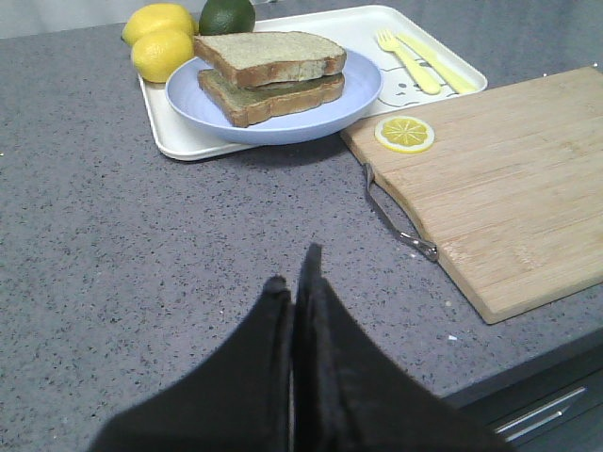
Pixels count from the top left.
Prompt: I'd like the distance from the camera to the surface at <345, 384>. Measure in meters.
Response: Around 0.067 m

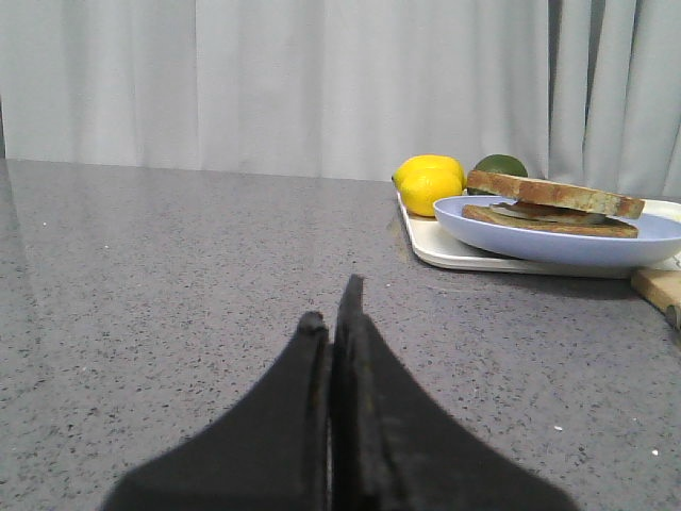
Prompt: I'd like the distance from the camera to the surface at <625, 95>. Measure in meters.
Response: Around 0.759 m

